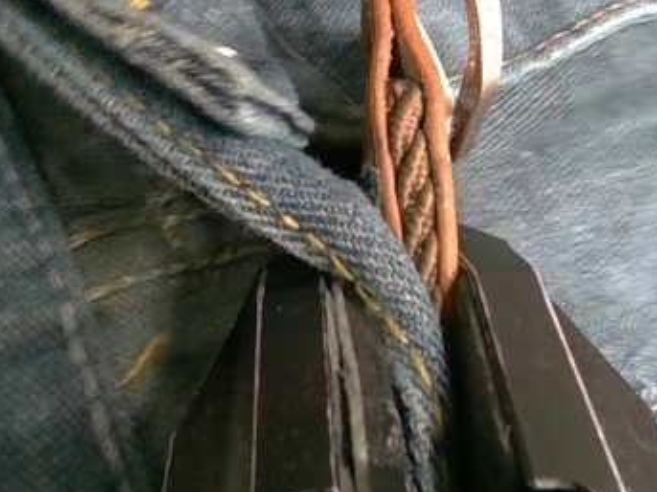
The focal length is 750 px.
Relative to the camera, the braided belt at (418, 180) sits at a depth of 7.9 centimetres.
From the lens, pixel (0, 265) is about 9.2 centimetres away.
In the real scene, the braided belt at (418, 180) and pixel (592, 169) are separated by 5.3 centimetres, point to point.
